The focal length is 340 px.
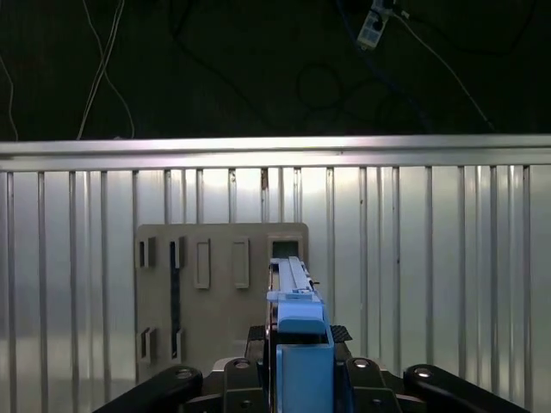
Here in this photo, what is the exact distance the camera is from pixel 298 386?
4.66 inches

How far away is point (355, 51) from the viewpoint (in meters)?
1.24

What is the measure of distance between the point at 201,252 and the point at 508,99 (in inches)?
53.10

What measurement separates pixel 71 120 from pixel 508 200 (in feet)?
4.58

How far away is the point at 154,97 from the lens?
4.164 ft

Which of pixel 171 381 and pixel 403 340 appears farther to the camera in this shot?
pixel 403 340

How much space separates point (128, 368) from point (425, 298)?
0.38 metres

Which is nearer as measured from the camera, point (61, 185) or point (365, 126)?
point (61, 185)

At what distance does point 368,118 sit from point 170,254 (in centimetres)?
105.4

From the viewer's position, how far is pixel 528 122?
1.25 m

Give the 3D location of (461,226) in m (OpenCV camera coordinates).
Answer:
(0.230, 0.020, 0.414)

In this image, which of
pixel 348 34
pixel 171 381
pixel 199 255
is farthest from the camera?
pixel 348 34

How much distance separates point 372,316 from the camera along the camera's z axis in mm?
416

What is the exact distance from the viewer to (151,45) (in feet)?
4.16

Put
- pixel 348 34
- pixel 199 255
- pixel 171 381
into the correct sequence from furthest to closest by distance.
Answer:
pixel 348 34 > pixel 199 255 > pixel 171 381

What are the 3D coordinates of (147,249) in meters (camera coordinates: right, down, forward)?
(-0.144, 0.044, 0.389)

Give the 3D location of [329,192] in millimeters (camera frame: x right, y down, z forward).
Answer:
(69, -22, 421)

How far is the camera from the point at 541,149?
410 mm

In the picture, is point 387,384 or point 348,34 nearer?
point 387,384

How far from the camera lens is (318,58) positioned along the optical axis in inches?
49.11

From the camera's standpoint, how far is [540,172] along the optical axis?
0.41m

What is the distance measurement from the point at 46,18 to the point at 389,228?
1.52 meters

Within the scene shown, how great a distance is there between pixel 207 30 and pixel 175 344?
1.20 metres
